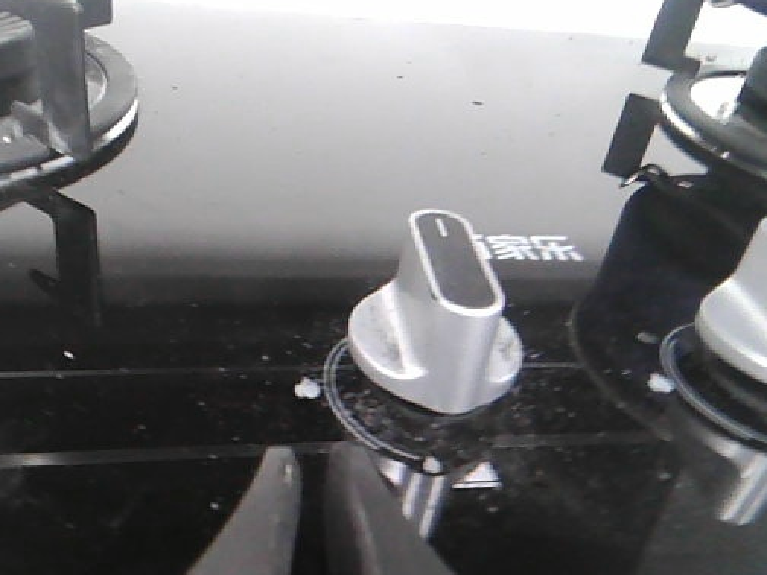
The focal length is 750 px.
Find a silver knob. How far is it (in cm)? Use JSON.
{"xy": [440, 336], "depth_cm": 16.5}
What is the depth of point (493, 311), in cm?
16.0
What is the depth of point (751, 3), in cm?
33.0
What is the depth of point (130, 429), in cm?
17.4
